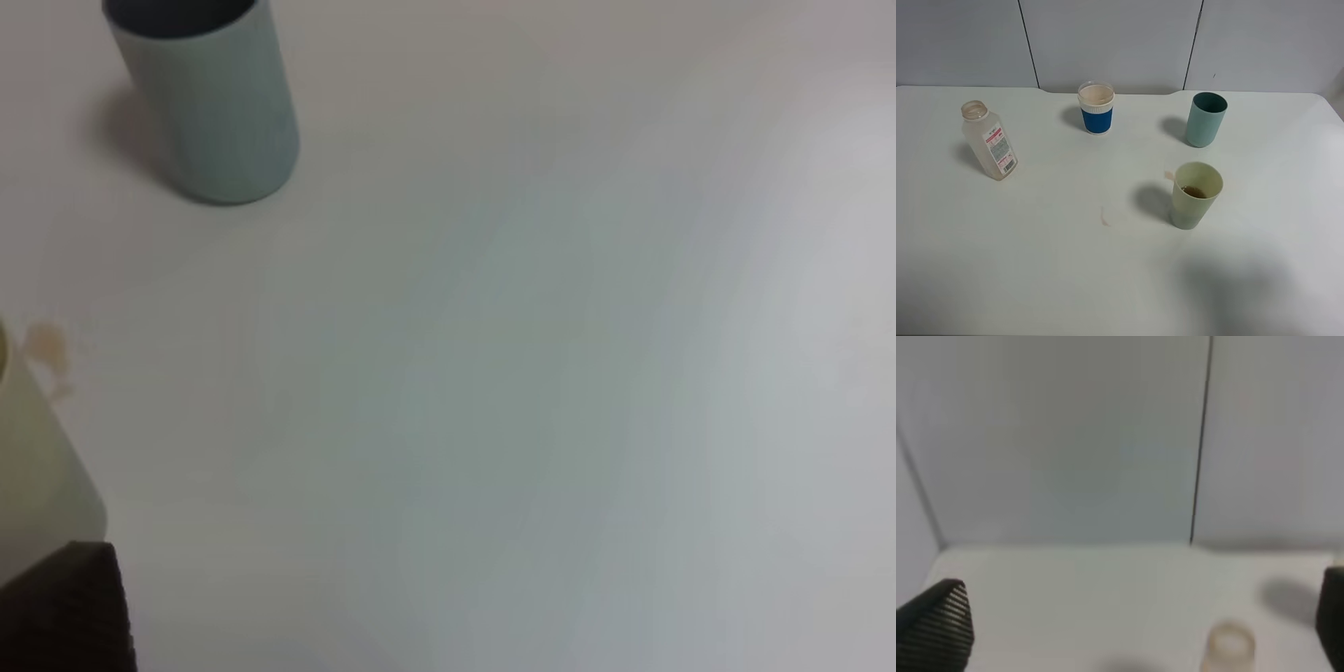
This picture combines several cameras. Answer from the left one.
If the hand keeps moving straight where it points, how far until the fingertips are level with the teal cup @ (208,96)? 12.7 inches
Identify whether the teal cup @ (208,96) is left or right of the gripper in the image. Left
